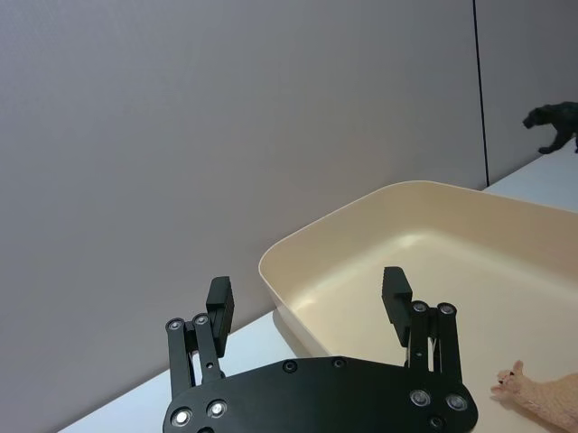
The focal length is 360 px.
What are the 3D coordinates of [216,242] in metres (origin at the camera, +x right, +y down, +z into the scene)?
(-0.076, 0.026, 0.375)

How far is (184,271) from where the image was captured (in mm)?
367

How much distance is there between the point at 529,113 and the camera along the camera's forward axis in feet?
1.688

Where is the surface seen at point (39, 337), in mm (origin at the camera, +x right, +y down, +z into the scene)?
(-225, 108, 318)

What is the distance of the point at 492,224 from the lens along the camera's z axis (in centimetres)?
38.0

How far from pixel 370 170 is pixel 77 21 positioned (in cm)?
33.1

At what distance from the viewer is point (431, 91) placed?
455mm

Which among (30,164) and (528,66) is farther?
(528,66)

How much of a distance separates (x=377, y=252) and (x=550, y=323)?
0.618 ft

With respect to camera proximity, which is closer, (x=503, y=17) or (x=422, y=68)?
(x=422, y=68)

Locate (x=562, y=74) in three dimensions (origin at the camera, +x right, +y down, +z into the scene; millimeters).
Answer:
(448, -235, 576)

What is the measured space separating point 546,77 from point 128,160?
24.80 inches

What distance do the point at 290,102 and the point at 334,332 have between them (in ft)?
0.773

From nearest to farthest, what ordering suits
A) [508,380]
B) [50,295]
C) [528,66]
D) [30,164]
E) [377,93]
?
[508,380] → [30,164] → [50,295] → [377,93] → [528,66]

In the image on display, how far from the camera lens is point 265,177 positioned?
379 mm

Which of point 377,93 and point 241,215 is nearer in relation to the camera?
point 241,215

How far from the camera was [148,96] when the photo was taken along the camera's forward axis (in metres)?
0.301

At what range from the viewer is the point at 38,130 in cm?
27.1

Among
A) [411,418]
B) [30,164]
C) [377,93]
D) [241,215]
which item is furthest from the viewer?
[377,93]

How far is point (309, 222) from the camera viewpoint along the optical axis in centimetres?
42.4

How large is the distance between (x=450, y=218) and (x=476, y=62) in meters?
0.226

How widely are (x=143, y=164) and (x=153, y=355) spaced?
0.674ft

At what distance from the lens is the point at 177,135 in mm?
322
